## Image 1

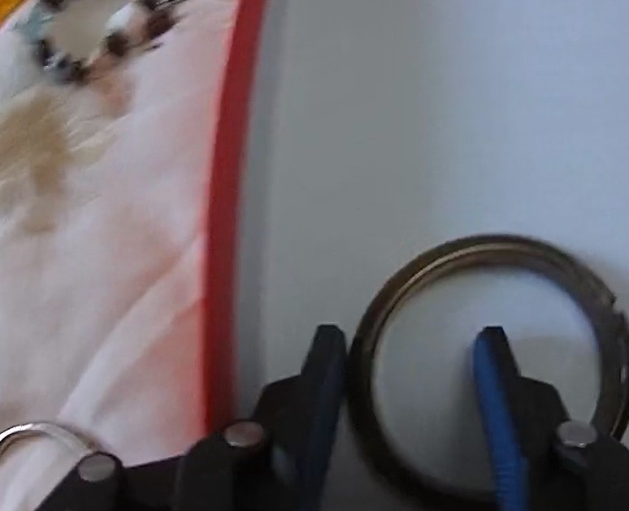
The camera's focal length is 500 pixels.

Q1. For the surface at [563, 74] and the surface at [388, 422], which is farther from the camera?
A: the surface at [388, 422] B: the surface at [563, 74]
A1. B

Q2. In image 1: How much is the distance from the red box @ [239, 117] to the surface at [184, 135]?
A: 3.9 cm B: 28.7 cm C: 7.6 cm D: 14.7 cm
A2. A

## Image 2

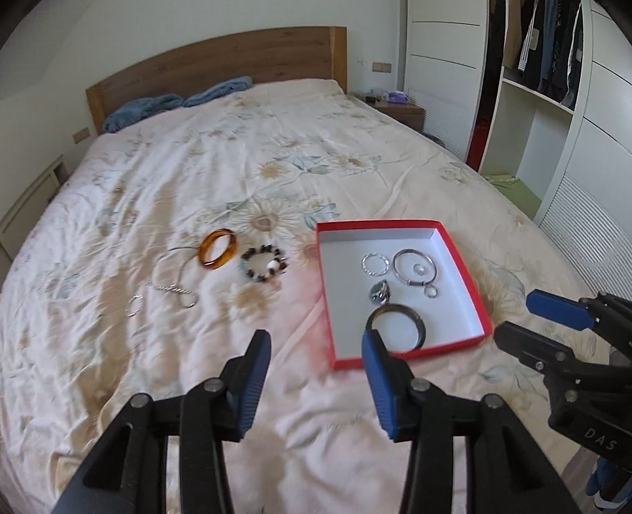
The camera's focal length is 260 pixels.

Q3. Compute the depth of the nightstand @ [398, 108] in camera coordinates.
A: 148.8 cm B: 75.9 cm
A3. A

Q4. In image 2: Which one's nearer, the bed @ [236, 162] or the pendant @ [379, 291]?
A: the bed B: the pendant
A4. B

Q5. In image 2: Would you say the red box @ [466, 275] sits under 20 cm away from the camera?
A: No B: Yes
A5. A

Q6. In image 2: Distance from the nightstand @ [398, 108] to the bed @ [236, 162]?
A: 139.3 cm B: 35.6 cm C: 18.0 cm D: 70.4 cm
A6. A

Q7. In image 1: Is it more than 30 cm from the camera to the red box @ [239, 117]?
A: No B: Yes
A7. A

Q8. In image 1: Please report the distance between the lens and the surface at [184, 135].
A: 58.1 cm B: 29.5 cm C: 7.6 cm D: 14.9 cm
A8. D

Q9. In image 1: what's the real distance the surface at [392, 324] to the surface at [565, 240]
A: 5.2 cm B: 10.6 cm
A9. A

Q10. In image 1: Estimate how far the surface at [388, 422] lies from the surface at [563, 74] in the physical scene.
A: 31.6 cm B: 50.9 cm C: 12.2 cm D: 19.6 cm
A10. C

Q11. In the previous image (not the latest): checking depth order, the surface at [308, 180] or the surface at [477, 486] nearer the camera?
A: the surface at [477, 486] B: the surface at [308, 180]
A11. A

